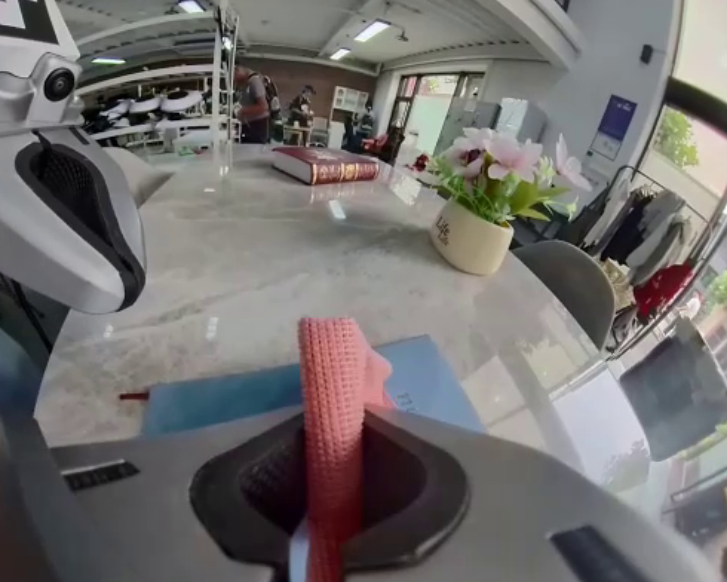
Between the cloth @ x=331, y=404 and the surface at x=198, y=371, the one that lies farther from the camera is the surface at x=198, y=371.
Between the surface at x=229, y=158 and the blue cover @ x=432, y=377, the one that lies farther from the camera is the surface at x=229, y=158.
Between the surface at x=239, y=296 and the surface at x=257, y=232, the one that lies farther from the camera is the surface at x=257, y=232.
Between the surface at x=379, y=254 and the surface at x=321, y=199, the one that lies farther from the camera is the surface at x=321, y=199.
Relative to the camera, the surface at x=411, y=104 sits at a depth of 414.2 centimeters.
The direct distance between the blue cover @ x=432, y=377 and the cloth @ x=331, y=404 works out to 11.6 centimeters.
